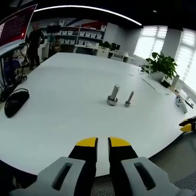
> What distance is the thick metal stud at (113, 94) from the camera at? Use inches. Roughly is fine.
Around 11 in.
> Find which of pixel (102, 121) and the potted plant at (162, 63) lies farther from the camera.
The potted plant at (162, 63).
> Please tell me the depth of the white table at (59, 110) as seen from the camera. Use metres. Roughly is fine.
Around 0.22 m.
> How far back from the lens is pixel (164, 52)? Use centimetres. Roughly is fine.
Around 249 cm.
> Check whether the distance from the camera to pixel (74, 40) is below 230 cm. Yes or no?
No.
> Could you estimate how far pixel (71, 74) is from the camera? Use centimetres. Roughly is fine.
Around 42 cm.
